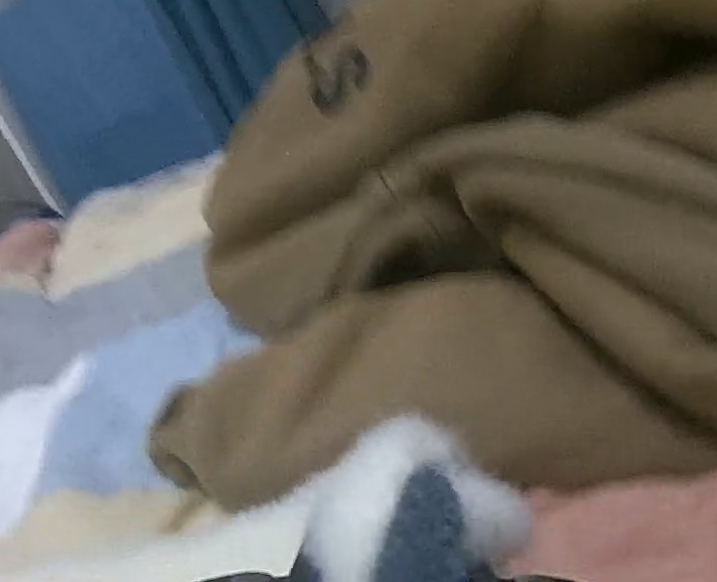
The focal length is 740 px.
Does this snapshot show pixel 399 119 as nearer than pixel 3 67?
Yes

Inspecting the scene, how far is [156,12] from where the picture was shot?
1.37 meters

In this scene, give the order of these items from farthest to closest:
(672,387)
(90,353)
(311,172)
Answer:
(90,353), (311,172), (672,387)

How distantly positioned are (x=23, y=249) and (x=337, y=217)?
1.889 feet

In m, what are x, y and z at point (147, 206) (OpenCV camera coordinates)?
(-0.232, -0.096, 0.786)

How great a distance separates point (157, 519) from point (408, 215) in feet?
0.58

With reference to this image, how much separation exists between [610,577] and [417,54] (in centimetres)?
25.3

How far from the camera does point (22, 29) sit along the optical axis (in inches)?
53.77

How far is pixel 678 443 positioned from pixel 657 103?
15.7cm

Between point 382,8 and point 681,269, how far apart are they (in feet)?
0.75

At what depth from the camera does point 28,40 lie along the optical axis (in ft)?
4.50

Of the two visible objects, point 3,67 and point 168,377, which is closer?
point 168,377

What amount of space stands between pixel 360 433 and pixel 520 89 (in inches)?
6.86

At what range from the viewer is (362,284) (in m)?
0.33

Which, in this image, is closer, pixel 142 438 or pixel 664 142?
pixel 664 142

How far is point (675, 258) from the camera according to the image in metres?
0.23

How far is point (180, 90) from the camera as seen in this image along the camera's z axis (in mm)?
1404

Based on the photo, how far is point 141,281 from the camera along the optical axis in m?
0.61

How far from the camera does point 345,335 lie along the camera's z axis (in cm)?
31.3

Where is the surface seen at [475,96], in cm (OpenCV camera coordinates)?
(5.4, -9.2, 33.6)

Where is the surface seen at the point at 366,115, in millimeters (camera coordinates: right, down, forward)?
(4, -89, 366)

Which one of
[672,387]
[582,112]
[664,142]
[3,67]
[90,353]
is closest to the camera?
[672,387]

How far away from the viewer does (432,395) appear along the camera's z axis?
271 millimetres
